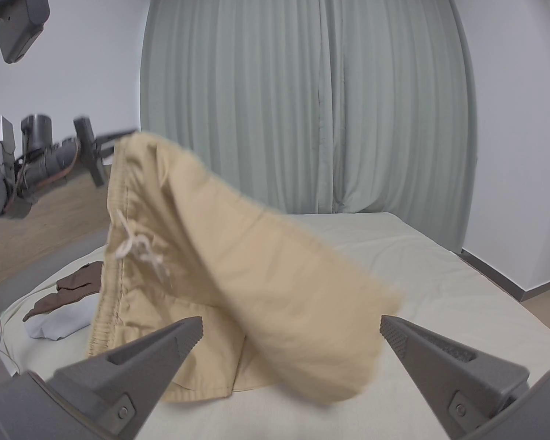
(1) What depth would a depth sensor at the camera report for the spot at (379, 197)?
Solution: Depth: 52.6 inches.
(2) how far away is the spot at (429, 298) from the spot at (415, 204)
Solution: It comes to 45.2 inches.
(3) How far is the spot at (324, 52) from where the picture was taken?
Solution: It's 41.6 inches away.
